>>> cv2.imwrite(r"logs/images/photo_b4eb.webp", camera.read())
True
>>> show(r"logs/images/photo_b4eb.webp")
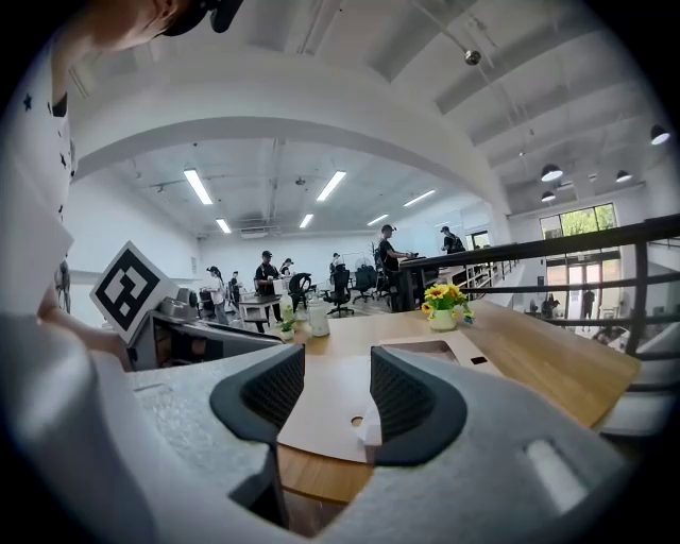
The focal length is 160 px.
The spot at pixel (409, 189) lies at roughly 4.65 meters from the camera.
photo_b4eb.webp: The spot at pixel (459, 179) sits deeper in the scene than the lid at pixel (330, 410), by 1.74 meters.
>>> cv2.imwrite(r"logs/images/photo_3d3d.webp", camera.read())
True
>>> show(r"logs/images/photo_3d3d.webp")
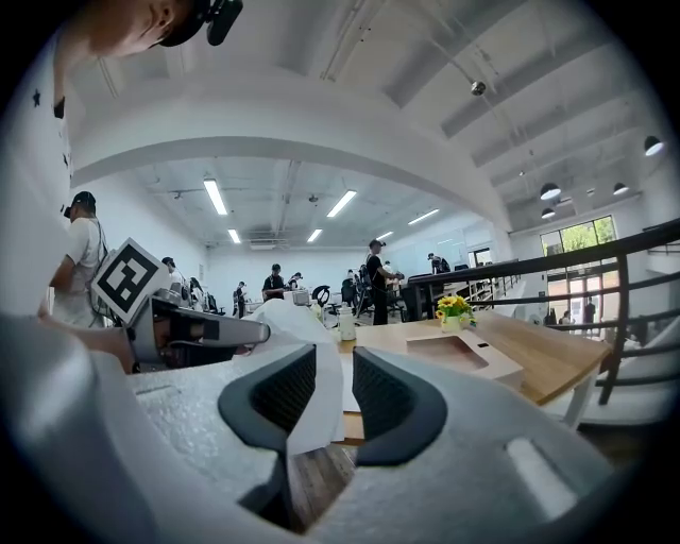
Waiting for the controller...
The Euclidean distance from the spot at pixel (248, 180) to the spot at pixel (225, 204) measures 1.17 meters.
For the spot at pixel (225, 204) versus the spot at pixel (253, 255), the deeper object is the spot at pixel (253, 255).
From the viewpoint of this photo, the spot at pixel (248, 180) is 2.89 meters away.
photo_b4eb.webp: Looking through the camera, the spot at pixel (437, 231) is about 4.91 meters away.
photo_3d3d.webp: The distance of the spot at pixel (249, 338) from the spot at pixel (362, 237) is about 6.72 meters.
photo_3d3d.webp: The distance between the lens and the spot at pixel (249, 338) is 0.15 meters.
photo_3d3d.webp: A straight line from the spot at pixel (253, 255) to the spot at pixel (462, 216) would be 7.51 meters long.
